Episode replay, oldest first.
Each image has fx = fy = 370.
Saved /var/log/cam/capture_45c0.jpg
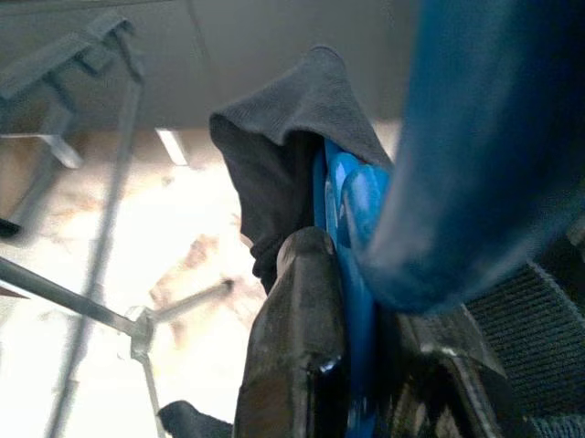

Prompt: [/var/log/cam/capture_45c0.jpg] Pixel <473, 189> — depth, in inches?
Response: 2.4 inches

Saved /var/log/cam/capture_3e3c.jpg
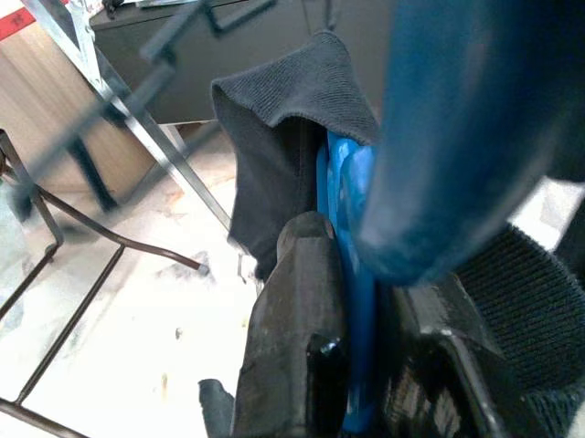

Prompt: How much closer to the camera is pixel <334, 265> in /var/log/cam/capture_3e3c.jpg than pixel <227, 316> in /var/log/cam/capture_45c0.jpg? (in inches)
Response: 33.1 inches

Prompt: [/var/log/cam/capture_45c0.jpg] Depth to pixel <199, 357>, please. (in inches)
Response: 33.6 inches

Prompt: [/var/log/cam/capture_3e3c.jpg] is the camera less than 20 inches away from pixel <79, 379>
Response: no

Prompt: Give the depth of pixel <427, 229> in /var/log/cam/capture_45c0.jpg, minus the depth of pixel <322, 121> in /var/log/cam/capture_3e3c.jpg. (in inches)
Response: -0.9 inches

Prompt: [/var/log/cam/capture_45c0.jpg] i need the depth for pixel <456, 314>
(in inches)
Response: 2.8 inches

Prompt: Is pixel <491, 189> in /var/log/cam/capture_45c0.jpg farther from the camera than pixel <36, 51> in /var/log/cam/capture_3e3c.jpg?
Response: no

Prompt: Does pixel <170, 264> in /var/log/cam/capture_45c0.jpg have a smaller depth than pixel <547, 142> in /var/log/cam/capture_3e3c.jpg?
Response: no

